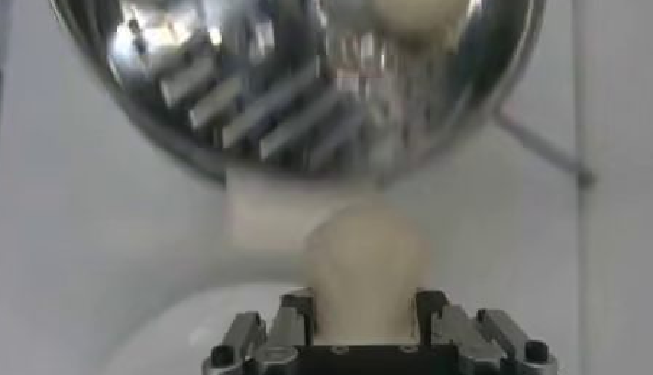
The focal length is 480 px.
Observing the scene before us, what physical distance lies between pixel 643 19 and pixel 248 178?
53.3 cm

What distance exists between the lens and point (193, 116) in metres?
0.318

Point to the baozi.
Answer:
(367, 267)

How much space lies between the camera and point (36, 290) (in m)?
0.430

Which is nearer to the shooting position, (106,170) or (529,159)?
(106,170)

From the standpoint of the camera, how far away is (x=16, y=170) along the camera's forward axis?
439mm

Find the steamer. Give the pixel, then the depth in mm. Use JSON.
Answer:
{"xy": [252, 89], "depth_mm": 328}

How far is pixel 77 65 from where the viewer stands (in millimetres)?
457

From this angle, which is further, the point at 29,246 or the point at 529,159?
the point at 529,159

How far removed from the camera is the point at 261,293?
0.440m

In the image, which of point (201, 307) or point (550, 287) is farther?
point (550, 287)

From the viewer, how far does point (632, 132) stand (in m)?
0.526

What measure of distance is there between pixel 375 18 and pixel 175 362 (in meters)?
0.339

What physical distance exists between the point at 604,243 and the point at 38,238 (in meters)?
0.567

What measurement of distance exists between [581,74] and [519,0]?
0.287m

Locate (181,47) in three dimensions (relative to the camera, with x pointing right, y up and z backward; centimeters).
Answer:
(-9.6, 9.4, -32.2)

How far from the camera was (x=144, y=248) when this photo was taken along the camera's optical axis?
44.5 centimetres

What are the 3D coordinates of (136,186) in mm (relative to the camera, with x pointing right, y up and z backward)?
(-177, 1, -450)

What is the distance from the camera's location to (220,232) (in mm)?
456
